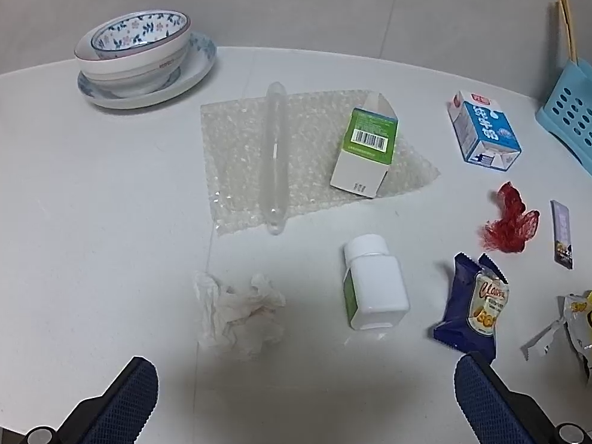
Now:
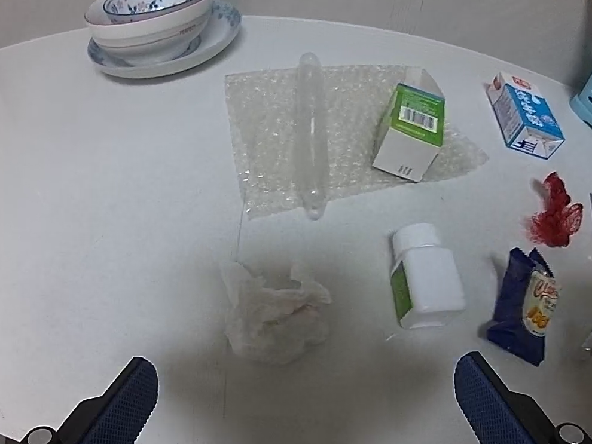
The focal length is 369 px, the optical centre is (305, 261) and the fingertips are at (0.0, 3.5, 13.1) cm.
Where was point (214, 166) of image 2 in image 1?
[190, 189]
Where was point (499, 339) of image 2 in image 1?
[446, 338]
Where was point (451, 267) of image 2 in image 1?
[395, 272]
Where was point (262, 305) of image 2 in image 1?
[224, 308]
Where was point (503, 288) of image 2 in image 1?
[453, 291]
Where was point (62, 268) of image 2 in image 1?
[57, 280]
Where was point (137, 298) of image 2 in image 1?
[122, 306]
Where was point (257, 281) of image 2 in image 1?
[222, 288]
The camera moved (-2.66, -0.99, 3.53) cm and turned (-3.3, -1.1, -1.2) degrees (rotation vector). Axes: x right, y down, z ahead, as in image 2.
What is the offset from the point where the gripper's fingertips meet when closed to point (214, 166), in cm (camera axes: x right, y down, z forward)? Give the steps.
In image 1: (190, 189)
Lens distortion: too large to triangulate
Depth: about 31.0 cm
Right of the camera: about -7.9 cm
Down from the camera: about -8.4 cm
From the fingertips = (right, down, depth) - fingertips = (-7.9, -8.4, 31.0) - (0.0, 3.5, 13.1) = (-7.9, -11.9, 17.9) cm
Between the fingers? no
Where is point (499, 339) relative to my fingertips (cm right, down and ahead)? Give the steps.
In image 1: (446, 338)
Lens distortion: too large to triangulate
Depth: about 24.9 cm
Right of the camera: about 14.7 cm
Down from the camera: about 5.9 cm
From the fingertips = (right, down, depth) - fingertips = (14.7, 5.9, 24.9) - (0.0, 3.5, 13.1) = (14.7, 2.4, 11.8) cm
Between the fingers? no
